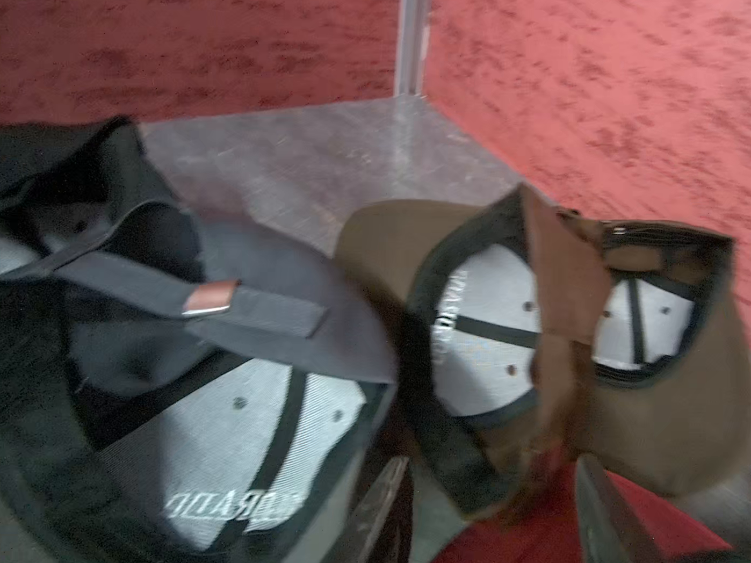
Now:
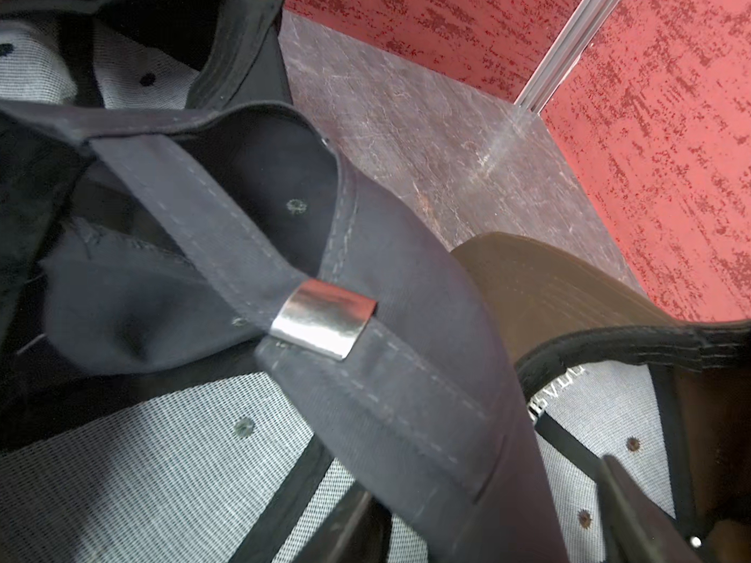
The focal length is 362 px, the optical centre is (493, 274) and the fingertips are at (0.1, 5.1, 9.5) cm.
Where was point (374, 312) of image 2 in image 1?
[239, 283]
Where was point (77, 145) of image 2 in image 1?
[47, 278]
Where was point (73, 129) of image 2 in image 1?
[41, 271]
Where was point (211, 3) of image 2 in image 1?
[93, 154]
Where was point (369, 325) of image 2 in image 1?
[237, 290]
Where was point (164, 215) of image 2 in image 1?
[108, 289]
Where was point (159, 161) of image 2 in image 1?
[95, 264]
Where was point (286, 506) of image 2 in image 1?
[283, 433]
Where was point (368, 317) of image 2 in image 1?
[235, 287]
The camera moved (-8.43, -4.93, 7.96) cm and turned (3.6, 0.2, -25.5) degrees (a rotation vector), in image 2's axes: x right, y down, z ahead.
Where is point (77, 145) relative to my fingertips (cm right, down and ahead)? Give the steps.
Same point in image 1: (47, 278)
Lens distortion: small, but non-square pixels can throw off triangulation
Depth: about 9.0 cm
Right of the camera: about -10.3 cm
Down from the camera: about -3.0 cm
From the fingertips = (right, down, depth) - fingertips = (-10.3, -3.0, 9.0) - (0.1, 5.1, 9.5) = (-10.4, -8.1, -0.5) cm
Between the fingers? no
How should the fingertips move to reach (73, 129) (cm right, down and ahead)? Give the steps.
Same point in image 1: (41, 271)
Lens distortion: small, but non-square pixels can throw off triangulation
Depth: about 8.7 cm
Right of the camera: about -10.1 cm
Down from the camera: about -3.2 cm
From the fingertips = (right, down, depth) - fingertips = (-10.1, -3.2, 8.7) - (0.1, 5.1, 9.5) = (-10.2, -8.3, -0.8) cm
Between the fingers? no
